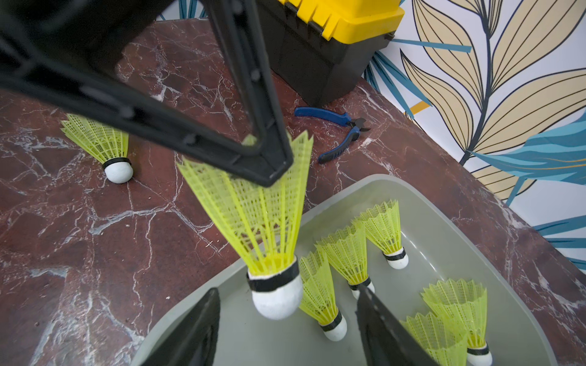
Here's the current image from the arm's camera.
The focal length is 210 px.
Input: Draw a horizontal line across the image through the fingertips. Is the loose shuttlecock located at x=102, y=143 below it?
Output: No.
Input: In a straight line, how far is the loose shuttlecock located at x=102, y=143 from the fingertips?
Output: 274 millimetres.
